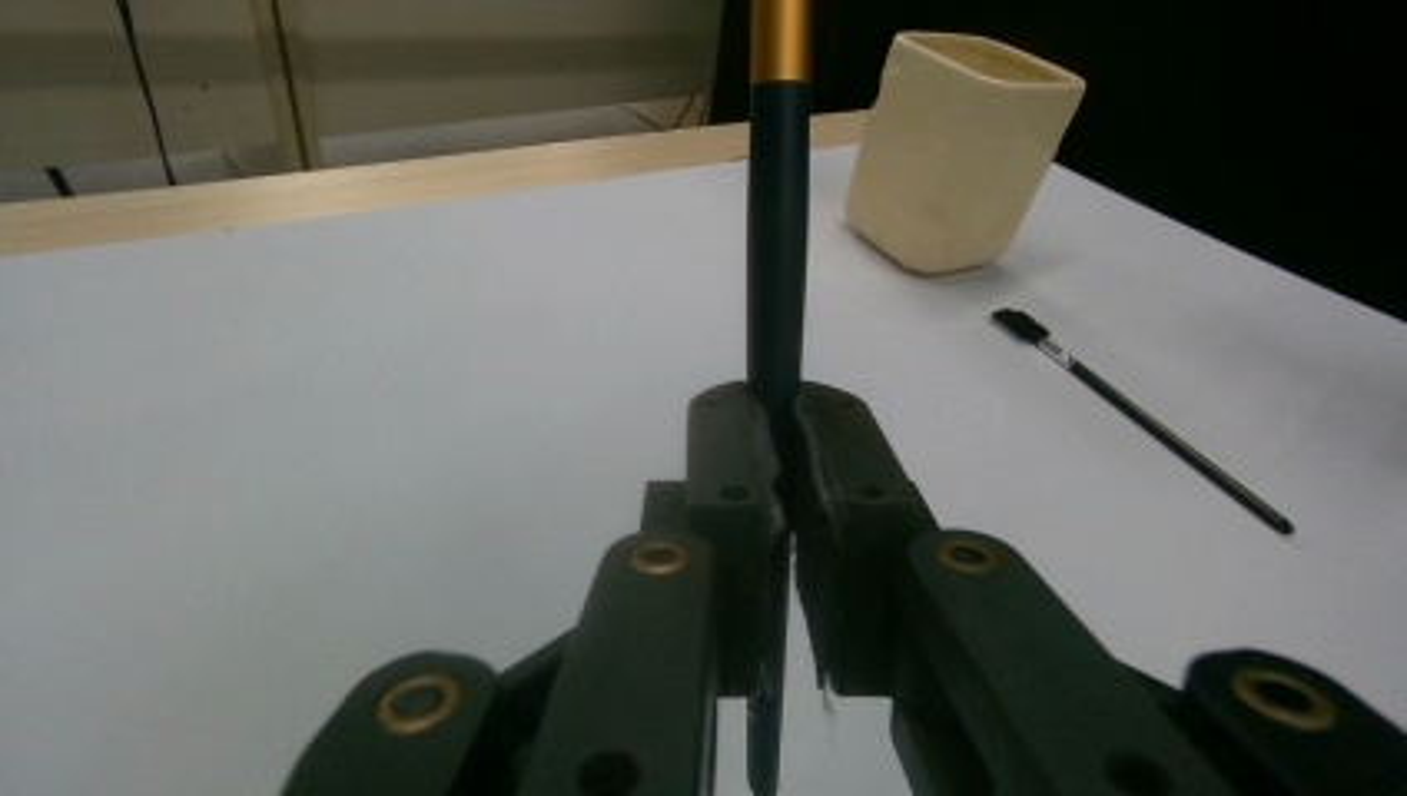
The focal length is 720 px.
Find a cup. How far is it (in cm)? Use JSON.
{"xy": [973, 107], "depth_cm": 34.9}
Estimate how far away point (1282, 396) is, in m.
0.381
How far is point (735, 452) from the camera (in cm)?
7.5
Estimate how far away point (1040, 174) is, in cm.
39.1
